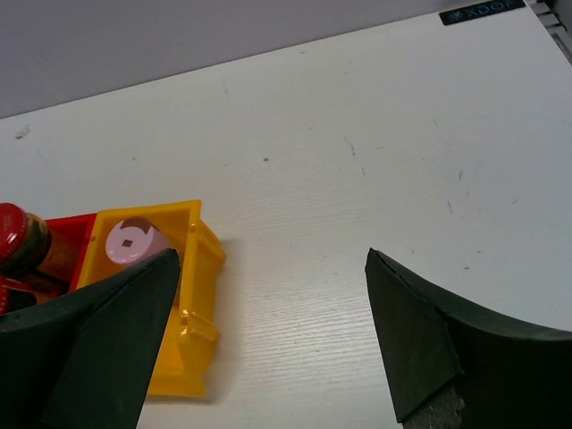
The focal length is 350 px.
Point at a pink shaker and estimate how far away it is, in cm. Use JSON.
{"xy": [134, 239], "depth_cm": 30.9}
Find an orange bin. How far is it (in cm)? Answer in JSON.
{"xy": [191, 334], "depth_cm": 30.2}
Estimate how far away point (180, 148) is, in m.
0.51
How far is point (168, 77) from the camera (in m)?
0.59
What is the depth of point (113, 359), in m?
0.10
